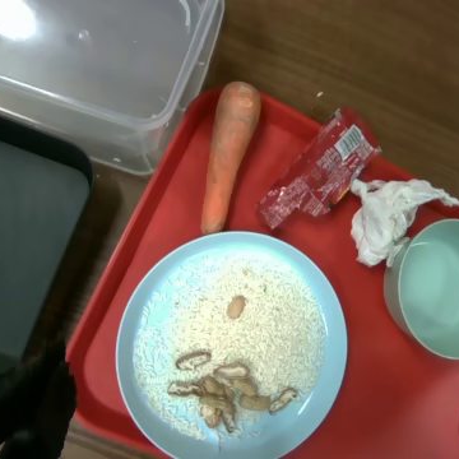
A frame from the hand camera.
Tell the distance of the fingers tips to the red serving tray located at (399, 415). I need it in mm. Format: JSON
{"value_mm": 334}
Verify: TCP axis passes within 20 mm of the carrot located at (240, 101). Format: JSON
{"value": false}
What two moves in the plane perpendicular to the gripper's axis would put the TCP in line with the pale blue plate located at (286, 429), in mm? Format: JSON Use signs: + is right and down.
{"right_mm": 13, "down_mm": 224}
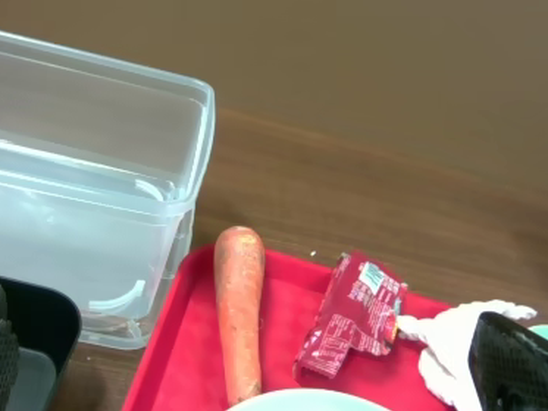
Tell the distance of the fingers tips to the white tissue. I need it in mm. Format: JSON
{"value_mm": 272}
Verify: TCP axis passes within 50 mm of the carrot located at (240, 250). Format: JSON
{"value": false}
What two moves in the plane perpendicular to the gripper's axis would put the TCP in line with the tray located at (175, 401), in mm? Format: JSON Use signs: + is right and down.
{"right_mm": -36, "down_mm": 156}
